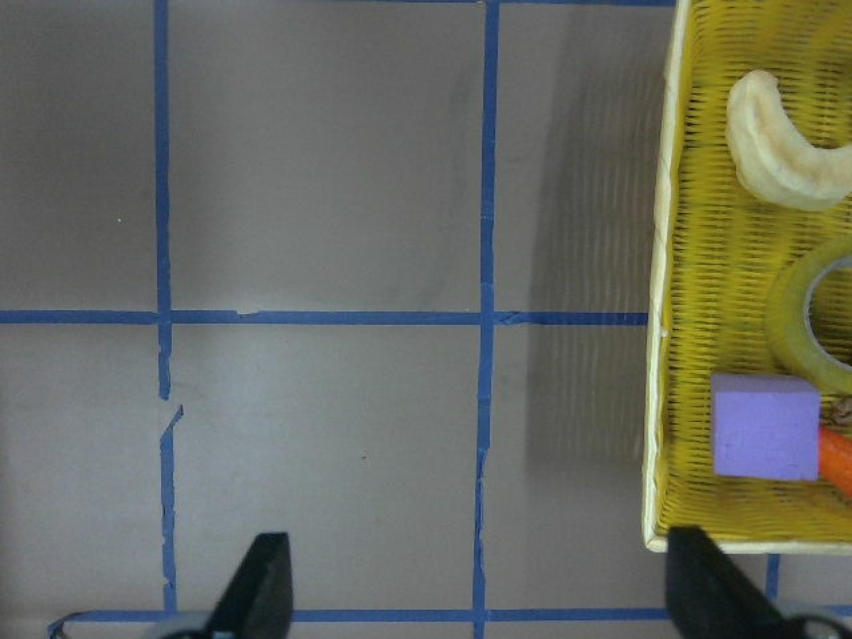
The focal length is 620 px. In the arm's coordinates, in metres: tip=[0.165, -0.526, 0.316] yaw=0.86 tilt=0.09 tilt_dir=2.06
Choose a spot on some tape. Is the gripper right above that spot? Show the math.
Tape: pixel (794, 345)
Spot straight below the gripper: (435, 389)
Offset right in the picture ≈ 0.243 m
Offset up in the picture ≈ 0.029 m
Picture right, in the arm's axes = (cos(yaw), sin(yaw)) = (cos(0.86), sin(0.86)) = (0.652, 0.758)
Picture up, in the arm's axes = (-sin(yaw), cos(yaw)) = (-0.758, 0.652)
Move = offset right × picture right + offset up × picture up = 0.243 × (0.652, 0.758) + 0.029 × (-0.758, 0.652) = (0.136, 0.203) m
Target = tip + move = (0.165, -0.526) + (0.136, 0.203) = (0.301, -0.323) m
Distance to move = √(0.136² + 0.203²) = 0.244 m
Lined up (within 0.02 m)? 0.244 ≥ 0.02, so no
